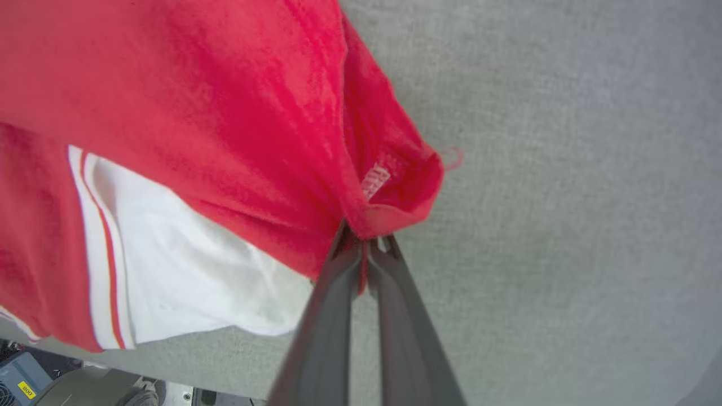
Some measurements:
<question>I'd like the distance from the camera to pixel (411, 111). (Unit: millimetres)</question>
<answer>124 mm</answer>
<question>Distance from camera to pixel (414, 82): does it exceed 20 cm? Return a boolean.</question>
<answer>False</answer>
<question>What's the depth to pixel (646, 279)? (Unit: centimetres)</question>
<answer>14.5 cm</answer>
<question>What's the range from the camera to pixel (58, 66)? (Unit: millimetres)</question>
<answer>114 mm</answer>
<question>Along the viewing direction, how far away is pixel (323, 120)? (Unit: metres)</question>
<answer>0.117 m</answer>
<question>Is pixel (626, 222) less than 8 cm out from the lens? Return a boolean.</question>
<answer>False</answer>
